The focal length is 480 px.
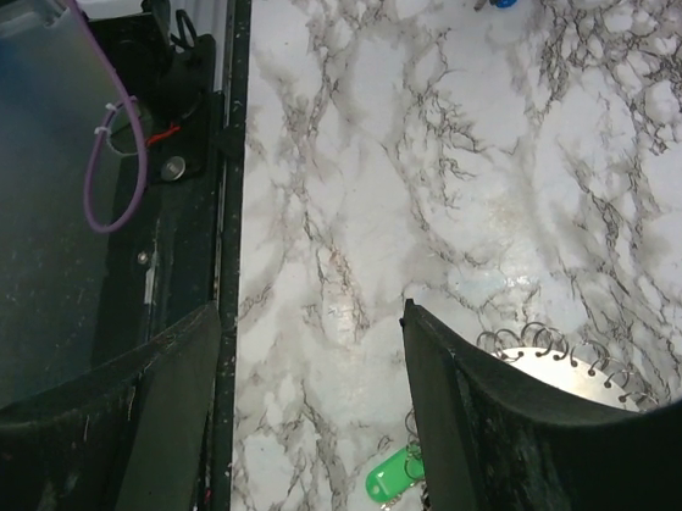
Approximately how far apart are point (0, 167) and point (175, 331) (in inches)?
25.36

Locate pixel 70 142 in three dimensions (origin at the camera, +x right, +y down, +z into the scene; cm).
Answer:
(-33.6, -14.1, 58.1)

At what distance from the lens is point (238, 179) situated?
48.5cm

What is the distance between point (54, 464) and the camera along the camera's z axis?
59 millimetres

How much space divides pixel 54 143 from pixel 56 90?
0.306 feet

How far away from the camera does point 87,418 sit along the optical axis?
0.224ft

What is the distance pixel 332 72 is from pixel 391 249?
0.699 ft

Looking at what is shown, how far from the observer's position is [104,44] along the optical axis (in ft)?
1.365

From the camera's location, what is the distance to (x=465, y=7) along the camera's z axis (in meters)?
0.473

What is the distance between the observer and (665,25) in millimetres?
401

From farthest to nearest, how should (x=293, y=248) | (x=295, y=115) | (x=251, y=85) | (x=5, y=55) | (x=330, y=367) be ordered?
1. (x=5, y=55)
2. (x=251, y=85)
3. (x=295, y=115)
4. (x=293, y=248)
5. (x=330, y=367)

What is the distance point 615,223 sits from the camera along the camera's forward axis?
13.91 inches

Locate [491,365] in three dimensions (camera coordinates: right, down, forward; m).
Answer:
(0.030, 0.022, 0.096)

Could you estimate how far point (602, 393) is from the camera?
1.030ft

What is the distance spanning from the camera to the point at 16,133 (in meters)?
0.624

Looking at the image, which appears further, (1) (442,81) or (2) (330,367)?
(1) (442,81)

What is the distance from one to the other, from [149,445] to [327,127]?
1.356 feet

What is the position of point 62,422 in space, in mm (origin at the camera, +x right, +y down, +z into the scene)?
(-39, 23, 65)

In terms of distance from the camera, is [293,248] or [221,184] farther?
[221,184]

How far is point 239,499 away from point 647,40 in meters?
0.495

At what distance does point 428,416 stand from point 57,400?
0.254ft

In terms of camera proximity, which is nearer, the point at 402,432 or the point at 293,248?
the point at 402,432

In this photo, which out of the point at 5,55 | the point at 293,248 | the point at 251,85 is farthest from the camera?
the point at 5,55
